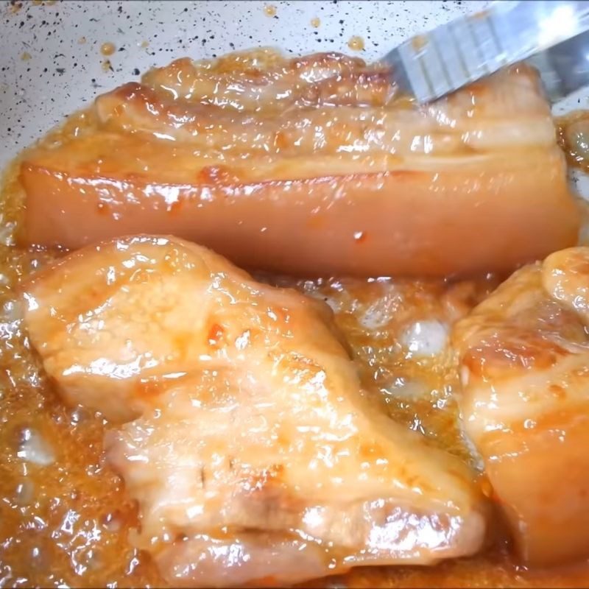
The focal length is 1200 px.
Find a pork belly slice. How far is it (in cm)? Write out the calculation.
Position in the image: (312, 175)
Endpoints: (20, 171), (564, 184)
Size in the image = √((564 − 20)² + (184 − 171)²) = 544 px
Real size ≈ 14.5 cm
Depth = focal length × real size ÷ size in the image = 1200 × 14.5 ÷ 544 = 32.0 cm
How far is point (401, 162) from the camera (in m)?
0.32
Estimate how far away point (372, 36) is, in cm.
37.7
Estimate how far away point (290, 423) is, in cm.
28.9
